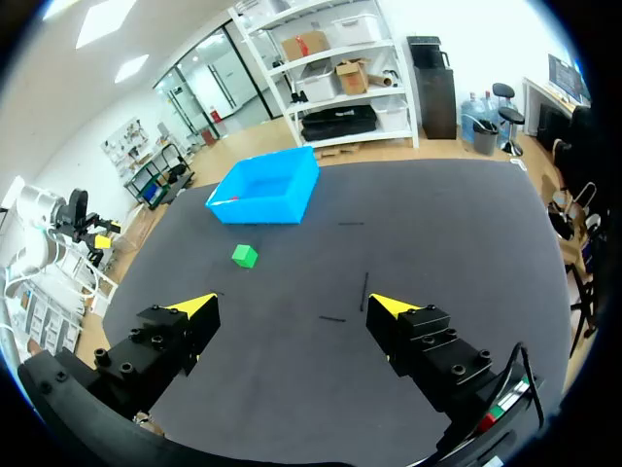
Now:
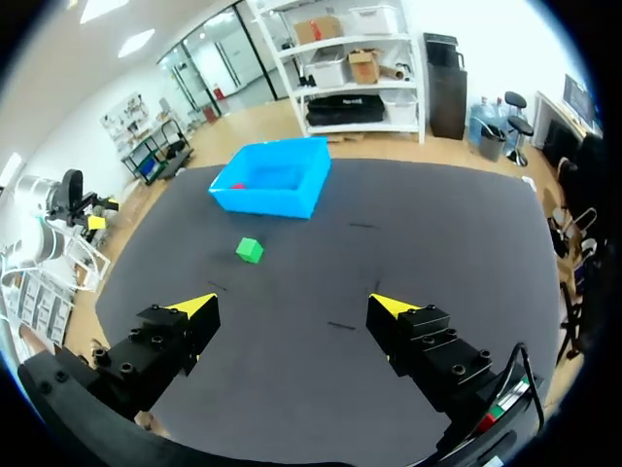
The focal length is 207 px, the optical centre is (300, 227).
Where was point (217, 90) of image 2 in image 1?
[213, 113]
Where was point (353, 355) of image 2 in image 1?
[348, 349]
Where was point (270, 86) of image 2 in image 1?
[265, 105]
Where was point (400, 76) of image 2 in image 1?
[388, 83]
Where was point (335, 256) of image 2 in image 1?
[326, 254]
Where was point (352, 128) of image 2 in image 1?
[347, 140]
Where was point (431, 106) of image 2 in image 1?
[421, 109]
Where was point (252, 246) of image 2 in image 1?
[246, 251]
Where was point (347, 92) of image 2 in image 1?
[338, 105]
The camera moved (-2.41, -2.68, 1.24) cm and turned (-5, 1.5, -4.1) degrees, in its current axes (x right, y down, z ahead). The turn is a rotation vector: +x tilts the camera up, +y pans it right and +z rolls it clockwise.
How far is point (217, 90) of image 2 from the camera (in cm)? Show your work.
In image 1: (213, 113)
Lens distortion: too large to triangulate
Depth ~ 338.1 cm
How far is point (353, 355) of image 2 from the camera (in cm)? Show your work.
In image 1: (348, 349)
Lens distortion: too large to triangulate
Depth ~ 21.4 cm
